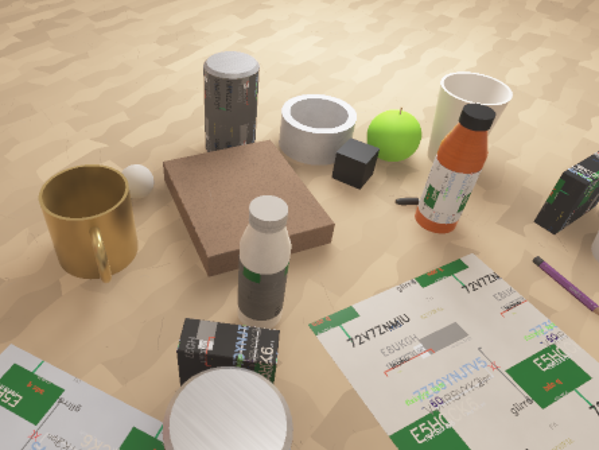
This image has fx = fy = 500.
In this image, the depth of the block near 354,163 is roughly 60.2 centimeters.
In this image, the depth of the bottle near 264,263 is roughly 39.2 centimeters.
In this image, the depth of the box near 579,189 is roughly 55.5 centimeters.
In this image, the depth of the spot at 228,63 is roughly 56.8 centimeters.
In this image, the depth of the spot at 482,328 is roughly 48.8 centimeters.
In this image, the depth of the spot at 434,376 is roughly 44.3 centimeters.
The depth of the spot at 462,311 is 49.9 centimeters.
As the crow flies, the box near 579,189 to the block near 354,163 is 23.1 centimeters.
